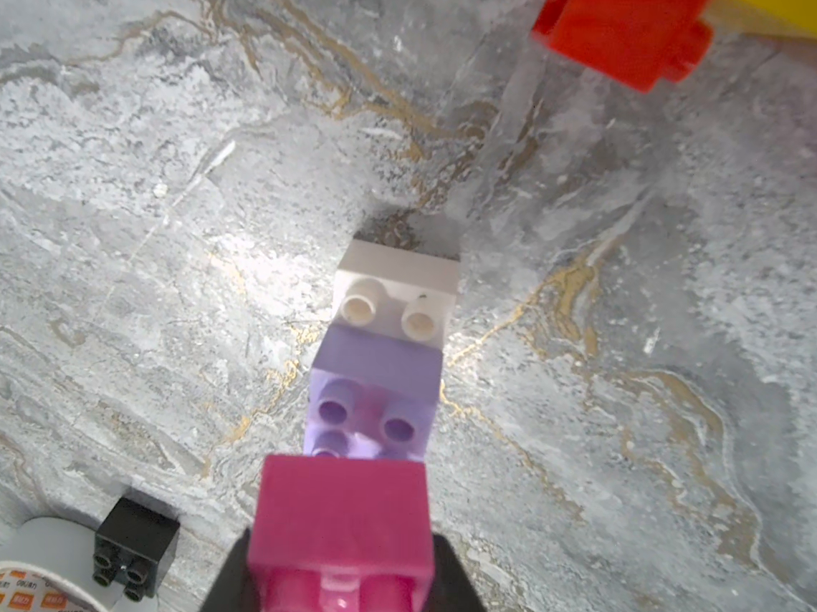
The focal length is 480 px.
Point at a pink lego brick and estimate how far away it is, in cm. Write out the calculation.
Position in the image: (340, 555)
Edge pixels: (248, 553), (433, 562)
Size in pixels = sqrt((433 - 248)^2 + (562 - 553)^2) = 185 px
True size: about 3.1 cm
Depth = focal length * true size / size in pixels = 480 * 3.1 / 185 = 8.0 cm
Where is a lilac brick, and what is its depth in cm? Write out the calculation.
Position in the image: (373, 376)
Edge pixels: (309, 387), (438, 397)
Size in pixels = sqrt((438 - 309)^2 + (397 - 387)^2) = 129 px
True size: about 3.2 cm
Depth = focal length * true size / size in pixels = 480 * 3.2 / 129 = 11.9 cm
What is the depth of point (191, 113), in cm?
13.6
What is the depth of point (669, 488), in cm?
15.4
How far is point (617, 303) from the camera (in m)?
0.131
